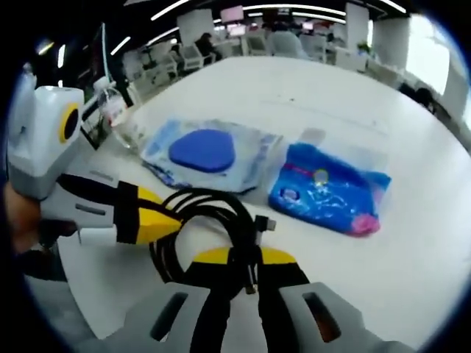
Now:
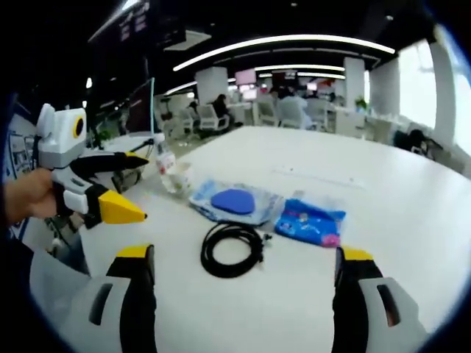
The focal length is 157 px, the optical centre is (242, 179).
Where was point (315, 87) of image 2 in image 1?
[311, 27]
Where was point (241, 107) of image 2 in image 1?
[228, 44]
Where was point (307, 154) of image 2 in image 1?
[310, 82]
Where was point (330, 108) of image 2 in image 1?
[329, 47]
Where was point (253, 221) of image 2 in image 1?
[230, 185]
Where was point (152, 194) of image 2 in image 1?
[110, 154]
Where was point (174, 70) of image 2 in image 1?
[152, 19]
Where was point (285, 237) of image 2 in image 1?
[287, 217]
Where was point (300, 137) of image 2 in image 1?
[299, 66]
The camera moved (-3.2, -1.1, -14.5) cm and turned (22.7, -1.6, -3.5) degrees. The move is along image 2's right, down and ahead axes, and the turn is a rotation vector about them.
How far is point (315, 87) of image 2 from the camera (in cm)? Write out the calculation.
In image 1: (311, 27)
Lens distortion: too large to triangulate
Depth ≈ 447.0 cm
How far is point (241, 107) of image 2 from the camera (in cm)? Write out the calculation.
In image 1: (228, 44)
Lens distortion: too large to triangulate
Depth ≈ 337.9 cm
